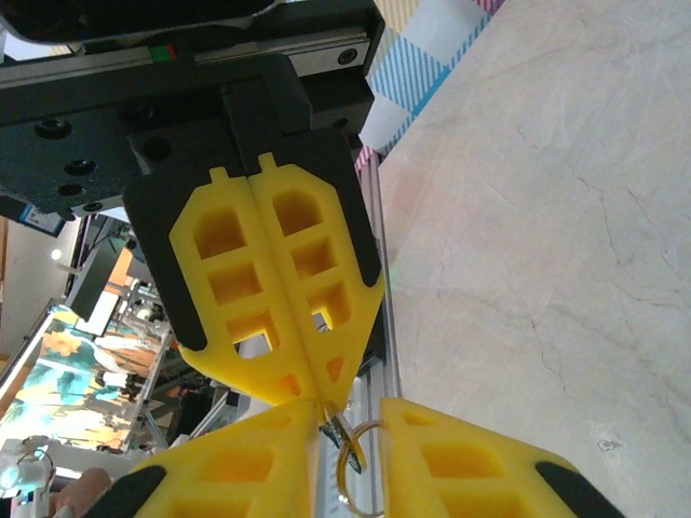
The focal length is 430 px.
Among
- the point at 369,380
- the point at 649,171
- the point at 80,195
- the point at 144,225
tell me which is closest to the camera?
the point at 144,225

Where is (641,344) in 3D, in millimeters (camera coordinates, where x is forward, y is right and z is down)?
(226, 162, 45)

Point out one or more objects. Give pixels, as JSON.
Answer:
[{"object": "ring", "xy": [355, 459]}]

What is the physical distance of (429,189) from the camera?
0.509m

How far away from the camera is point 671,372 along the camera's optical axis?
0.685ft

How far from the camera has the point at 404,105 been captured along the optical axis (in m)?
0.685

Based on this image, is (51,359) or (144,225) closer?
(144,225)

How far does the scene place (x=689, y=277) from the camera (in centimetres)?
21.8

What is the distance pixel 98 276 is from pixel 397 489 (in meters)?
1.084

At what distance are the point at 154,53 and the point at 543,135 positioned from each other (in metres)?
0.350

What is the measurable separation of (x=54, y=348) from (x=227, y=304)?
13.822ft

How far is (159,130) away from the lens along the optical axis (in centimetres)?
9.3

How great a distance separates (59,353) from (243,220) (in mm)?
4200

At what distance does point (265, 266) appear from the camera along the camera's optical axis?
95 millimetres

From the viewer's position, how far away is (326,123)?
0.133 metres

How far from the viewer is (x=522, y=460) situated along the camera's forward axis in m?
0.064

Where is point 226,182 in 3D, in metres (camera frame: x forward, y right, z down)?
(0.092, -0.025, -0.017)

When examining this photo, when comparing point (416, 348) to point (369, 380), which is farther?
point (369, 380)
